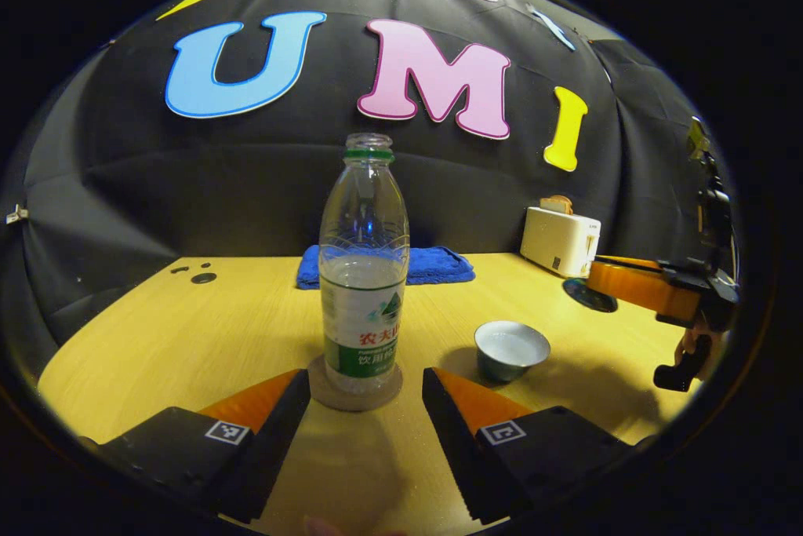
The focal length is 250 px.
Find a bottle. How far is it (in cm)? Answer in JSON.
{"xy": [364, 264], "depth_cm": 15.0}
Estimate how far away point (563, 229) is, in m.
0.470
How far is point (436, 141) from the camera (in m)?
0.449
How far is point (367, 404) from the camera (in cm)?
18.4
